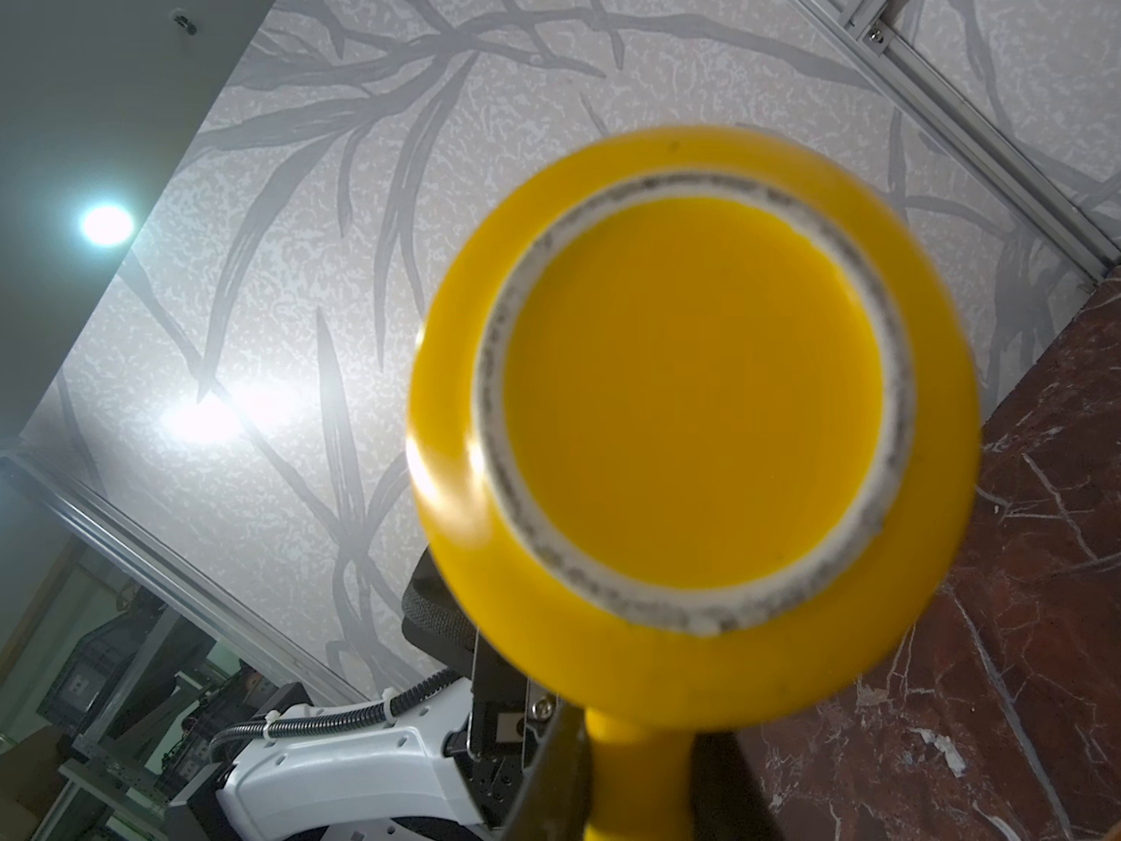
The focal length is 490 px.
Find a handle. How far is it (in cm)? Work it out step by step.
Pixel: (639, 757)
Endpoints: (592, 775), (689, 776)
Apparent size = √((689 − 592)² + (776 − 775)²) = 97 px
Real size ≈ 1.3 cm
Depth = focal length × real size / apparent size = 490 × 1.3 / 97 = 6.6 cm
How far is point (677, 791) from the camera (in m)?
0.063
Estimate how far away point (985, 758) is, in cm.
35.0
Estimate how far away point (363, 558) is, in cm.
66.6
